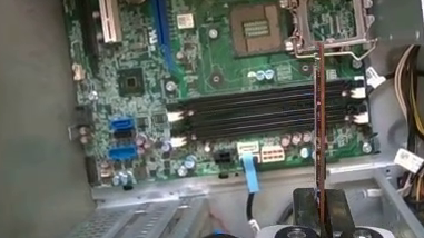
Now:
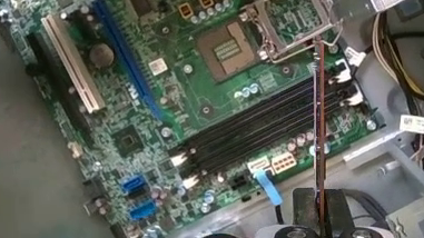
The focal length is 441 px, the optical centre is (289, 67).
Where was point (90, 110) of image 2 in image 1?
[106, 40]
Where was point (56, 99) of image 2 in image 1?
[76, 17]
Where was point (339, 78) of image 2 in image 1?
[354, 93]
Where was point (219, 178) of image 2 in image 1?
[206, 148]
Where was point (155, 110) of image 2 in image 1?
[168, 62]
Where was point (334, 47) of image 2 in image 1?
[358, 62]
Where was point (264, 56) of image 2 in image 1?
[289, 47]
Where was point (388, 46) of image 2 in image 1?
[410, 79]
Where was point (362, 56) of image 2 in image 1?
[381, 80]
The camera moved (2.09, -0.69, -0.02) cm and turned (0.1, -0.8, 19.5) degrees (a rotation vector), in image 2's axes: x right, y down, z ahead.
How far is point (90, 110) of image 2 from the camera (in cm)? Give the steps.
Same point in image 1: (106, 40)
Lens distortion: small
With the camera's turn undone = (106, 40) rotated by (-0.1, 0.8, -19.5) degrees = (115, 102)
Parallax in x = 115 − 90 = 25 px
Pixels from centre = 115 − 289 = -174 px
Depth = (focal length × move right − pixels from centre × move ahead) ÷ parallax = (441 × 2.09 − (-174) × (-0.02)) ÷ 25 = (921.69 − 3.48) ÷ 25 = 918.21 ÷ 25 = 36.7 cm
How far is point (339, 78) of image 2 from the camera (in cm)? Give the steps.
Same point in image 1: (354, 93)
Lens distortion: small
With the camera's turn undone = (354, 93) rotated by (-0.1, 0.8, -19.5) degrees = (365, 70)
Parallax in x = 365 − 339 = 26 px
Pixels from centre = 365 − 289 = 76 px
Depth = (focal length × move right − pixels from centre × move ahead) ÷ parallax = (441 × 2.09 − 76 × (-0.02)) ÷ 26 = (921.69 − (-1.52)) ÷ 26 = 923.21 ÷ 26 = 35.5 cm
